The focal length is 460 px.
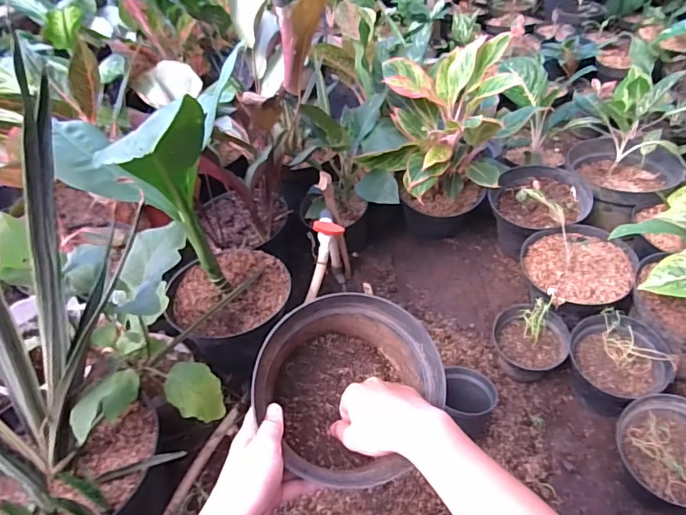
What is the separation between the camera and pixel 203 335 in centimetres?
94.6

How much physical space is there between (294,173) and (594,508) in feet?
3.152

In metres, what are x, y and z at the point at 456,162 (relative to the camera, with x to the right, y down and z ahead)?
(0.269, -0.223, 1.059)

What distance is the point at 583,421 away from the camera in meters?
0.854

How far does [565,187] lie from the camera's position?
1.147m

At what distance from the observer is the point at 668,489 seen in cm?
65.7

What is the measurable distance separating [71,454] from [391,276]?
29.25 inches

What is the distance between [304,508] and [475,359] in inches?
17.57

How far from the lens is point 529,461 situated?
80.9 centimetres

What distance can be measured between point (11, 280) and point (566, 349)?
3.050ft

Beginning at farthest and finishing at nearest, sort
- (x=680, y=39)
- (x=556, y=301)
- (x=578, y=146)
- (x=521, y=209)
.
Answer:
(x=680, y=39) > (x=578, y=146) > (x=521, y=209) > (x=556, y=301)

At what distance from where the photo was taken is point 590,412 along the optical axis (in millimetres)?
860

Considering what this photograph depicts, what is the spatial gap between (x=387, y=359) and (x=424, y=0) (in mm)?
2142

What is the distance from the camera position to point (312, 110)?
1017mm

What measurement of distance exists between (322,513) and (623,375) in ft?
2.027

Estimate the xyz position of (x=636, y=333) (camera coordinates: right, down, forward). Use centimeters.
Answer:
(56.3, 14.6, 81.5)

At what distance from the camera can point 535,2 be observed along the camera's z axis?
7.954 feet

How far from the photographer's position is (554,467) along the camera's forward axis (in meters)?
0.799

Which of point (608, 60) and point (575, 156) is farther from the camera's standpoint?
point (608, 60)

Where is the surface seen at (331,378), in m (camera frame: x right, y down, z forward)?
(-0.010, 0.130, 0.494)

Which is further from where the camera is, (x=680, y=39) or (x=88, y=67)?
(x=680, y=39)

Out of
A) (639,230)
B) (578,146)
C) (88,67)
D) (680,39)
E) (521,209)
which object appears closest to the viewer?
(639,230)

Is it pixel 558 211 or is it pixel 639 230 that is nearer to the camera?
pixel 639 230
